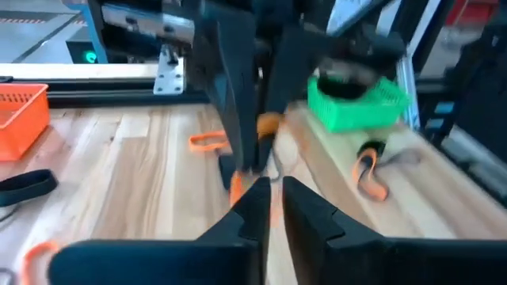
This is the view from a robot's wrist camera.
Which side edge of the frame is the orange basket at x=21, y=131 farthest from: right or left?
right
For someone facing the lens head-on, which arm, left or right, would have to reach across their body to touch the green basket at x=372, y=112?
right
